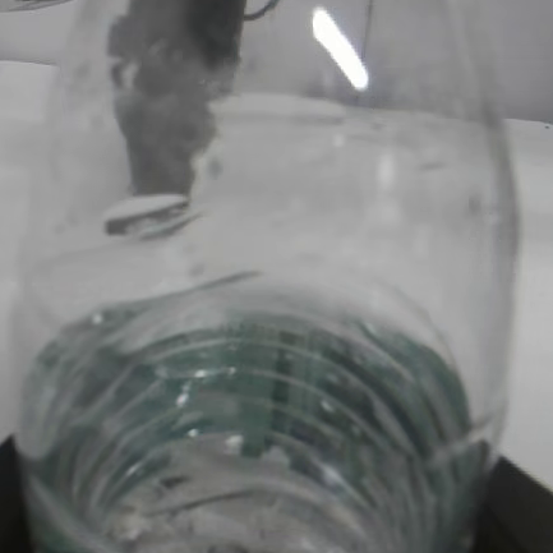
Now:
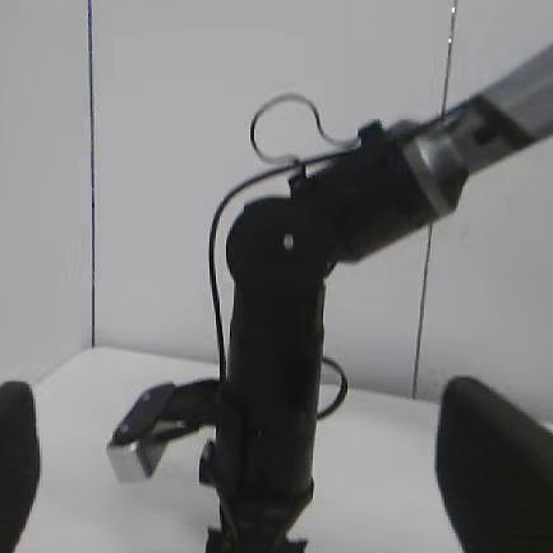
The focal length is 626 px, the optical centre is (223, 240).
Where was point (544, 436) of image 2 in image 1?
on the gripper
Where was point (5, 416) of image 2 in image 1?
on the gripper
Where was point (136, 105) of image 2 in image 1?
out of view
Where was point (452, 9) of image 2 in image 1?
out of view
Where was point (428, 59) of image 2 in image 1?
out of view
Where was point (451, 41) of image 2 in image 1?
out of view
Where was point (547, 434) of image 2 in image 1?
on the gripper
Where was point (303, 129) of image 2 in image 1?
out of view
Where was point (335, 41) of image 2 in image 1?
out of view
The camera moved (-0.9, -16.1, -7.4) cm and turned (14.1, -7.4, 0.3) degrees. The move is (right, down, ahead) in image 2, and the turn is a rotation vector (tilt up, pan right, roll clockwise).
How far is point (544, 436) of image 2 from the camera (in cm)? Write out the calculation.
In image 1: it moves with the camera, so can't triangulate
Depth by eye ~ 9.3 cm
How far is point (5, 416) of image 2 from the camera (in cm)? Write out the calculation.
In image 1: it moves with the camera, so can't triangulate
Depth by eye ~ 10.4 cm
